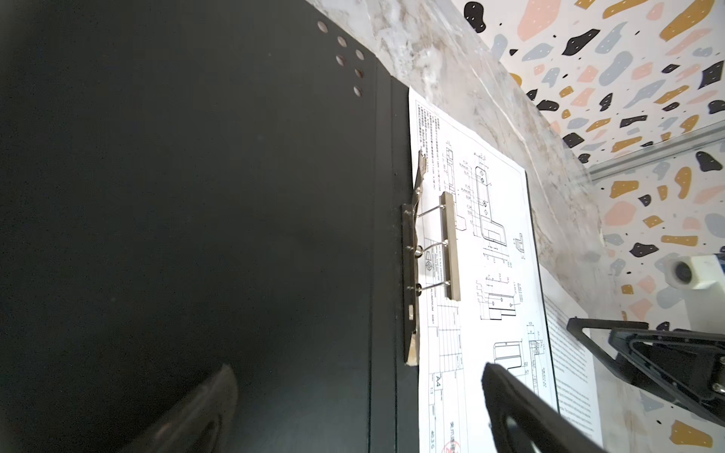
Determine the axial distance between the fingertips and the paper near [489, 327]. 98 mm
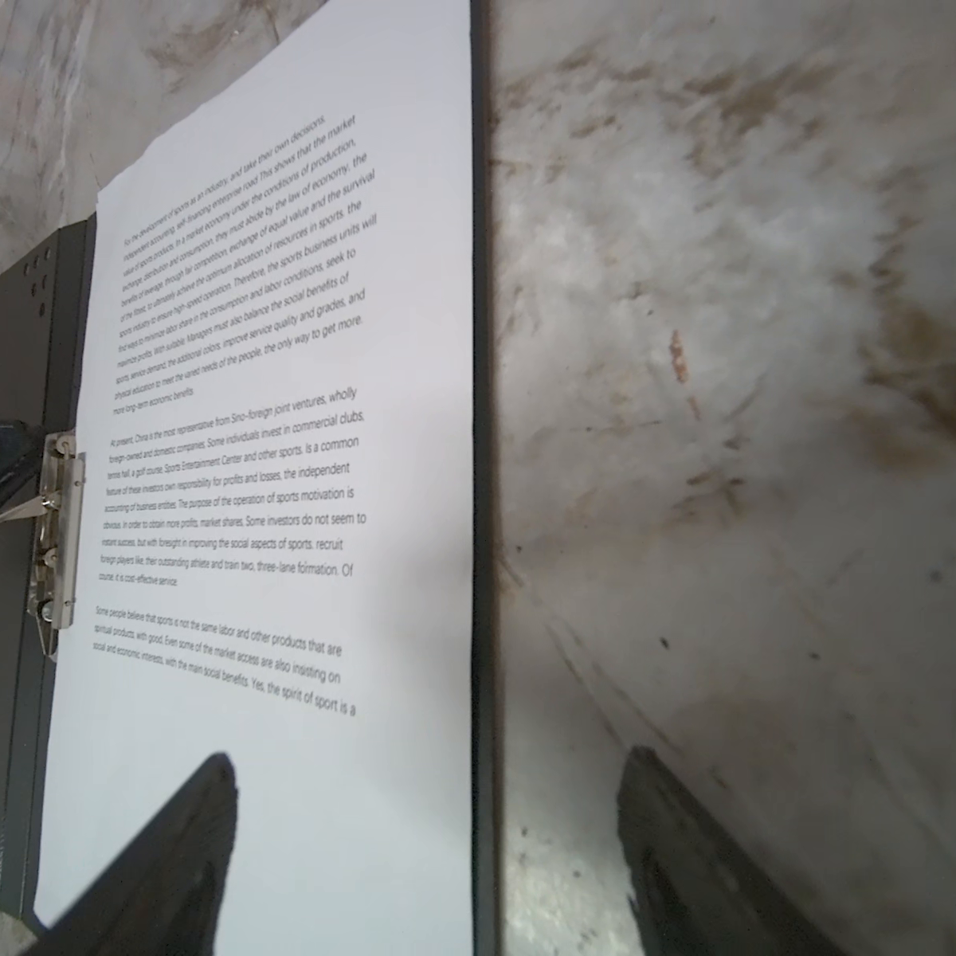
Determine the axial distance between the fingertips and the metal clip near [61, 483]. 156 mm
